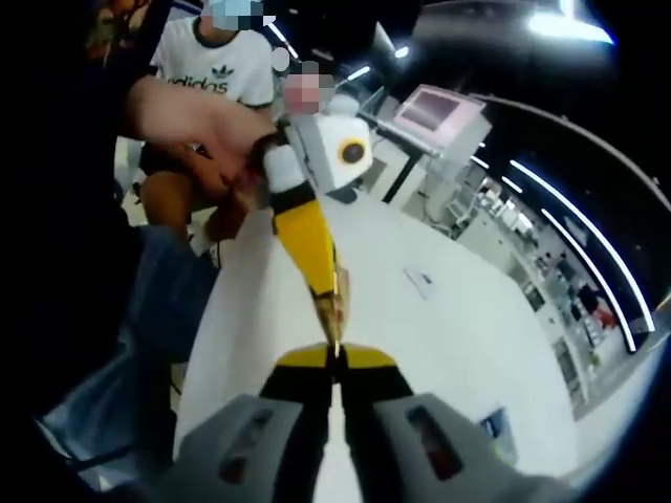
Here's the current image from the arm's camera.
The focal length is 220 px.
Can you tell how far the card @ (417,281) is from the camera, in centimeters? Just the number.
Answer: 32.6
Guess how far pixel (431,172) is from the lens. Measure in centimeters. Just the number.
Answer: 384.2
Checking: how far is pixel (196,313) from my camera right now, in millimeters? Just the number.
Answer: 277
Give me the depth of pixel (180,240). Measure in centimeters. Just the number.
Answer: 31.8
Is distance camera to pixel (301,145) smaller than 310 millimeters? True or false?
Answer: True
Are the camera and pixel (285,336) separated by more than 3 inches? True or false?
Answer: True
